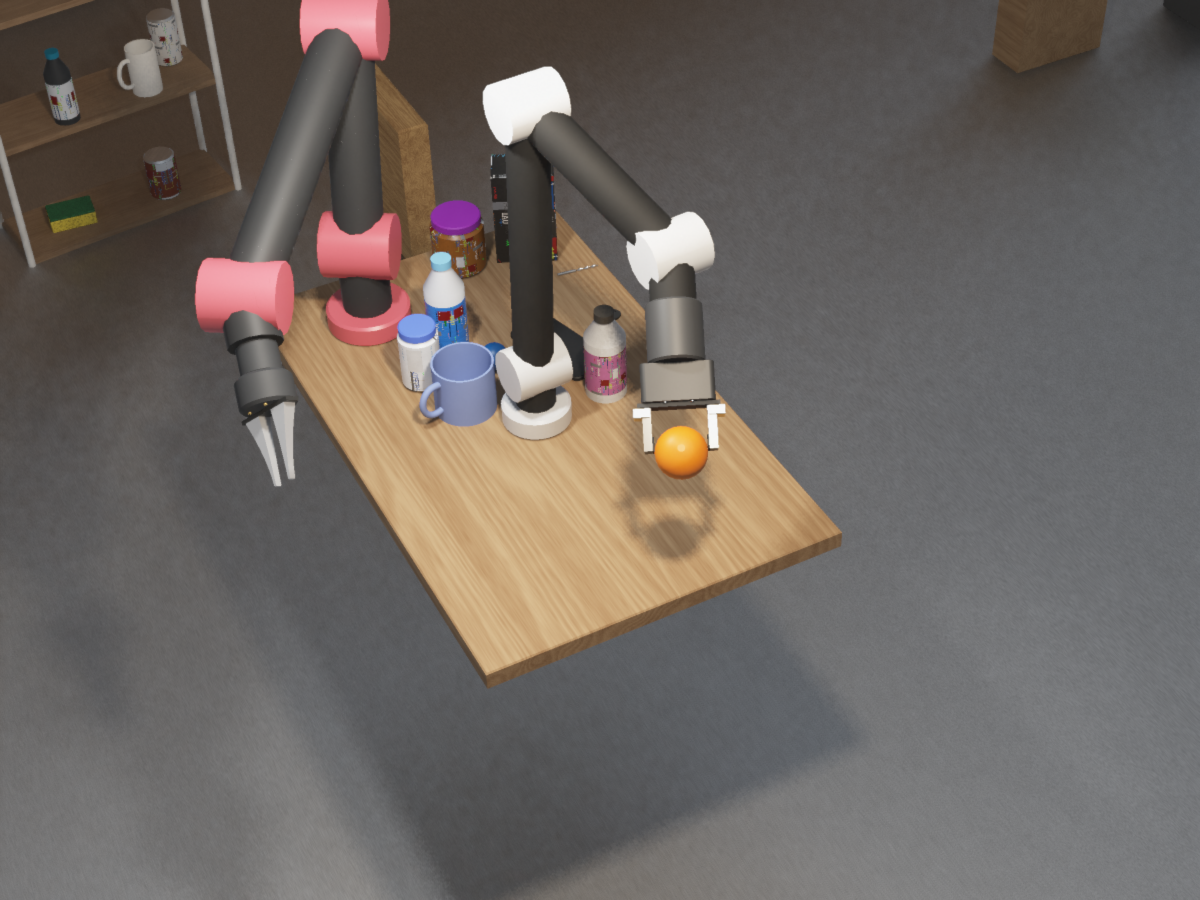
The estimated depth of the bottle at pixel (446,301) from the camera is 2.8 metres.
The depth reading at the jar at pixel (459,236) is 3.0 metres.
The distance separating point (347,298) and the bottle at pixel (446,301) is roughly 0.2 metres.
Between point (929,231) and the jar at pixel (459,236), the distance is 1.8 metres.
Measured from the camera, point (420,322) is 2.8 metres away.
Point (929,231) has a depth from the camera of 4.5 metres.
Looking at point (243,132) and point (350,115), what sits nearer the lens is point (350,115).
